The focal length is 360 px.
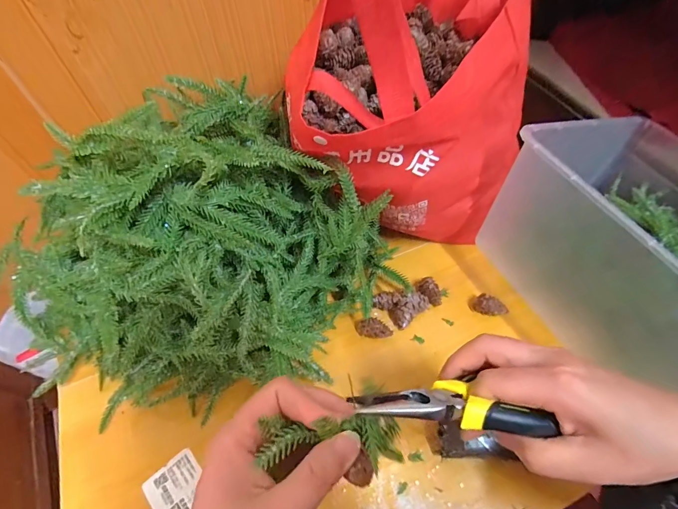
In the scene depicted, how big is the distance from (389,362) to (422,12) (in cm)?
44.1

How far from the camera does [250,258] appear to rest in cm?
29.7

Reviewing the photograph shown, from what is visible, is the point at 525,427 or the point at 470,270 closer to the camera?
the point at 525,427

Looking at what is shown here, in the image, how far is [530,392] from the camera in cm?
20.4

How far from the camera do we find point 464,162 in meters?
0.36

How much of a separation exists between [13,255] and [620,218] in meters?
0.54

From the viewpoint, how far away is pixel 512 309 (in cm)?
42.2

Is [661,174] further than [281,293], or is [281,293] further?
[661,174]

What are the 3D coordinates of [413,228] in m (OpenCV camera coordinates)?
(0.088, -0.030, 0.427)

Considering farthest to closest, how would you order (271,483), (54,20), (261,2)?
(261,2) > (54,20) > (271,483)

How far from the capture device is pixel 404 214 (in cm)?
39.9

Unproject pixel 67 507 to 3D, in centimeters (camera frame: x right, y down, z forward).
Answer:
(-24.1, 22.5, 32.2)

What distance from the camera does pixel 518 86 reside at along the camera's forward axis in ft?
1.26

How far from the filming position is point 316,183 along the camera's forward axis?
33.3cm

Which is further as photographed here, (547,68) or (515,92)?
(547,68)

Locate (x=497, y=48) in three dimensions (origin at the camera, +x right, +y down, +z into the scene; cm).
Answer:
(13.8, -18.0, 31.6)

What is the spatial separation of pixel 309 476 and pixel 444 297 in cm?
31.1

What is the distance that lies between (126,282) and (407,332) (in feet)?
0.94

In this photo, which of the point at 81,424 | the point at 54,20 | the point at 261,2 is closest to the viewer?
the point at 81,424

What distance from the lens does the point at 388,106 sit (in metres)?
0.26

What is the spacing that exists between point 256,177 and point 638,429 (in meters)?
0.30

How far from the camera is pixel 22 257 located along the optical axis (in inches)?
13.64

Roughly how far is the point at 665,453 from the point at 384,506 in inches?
8.88
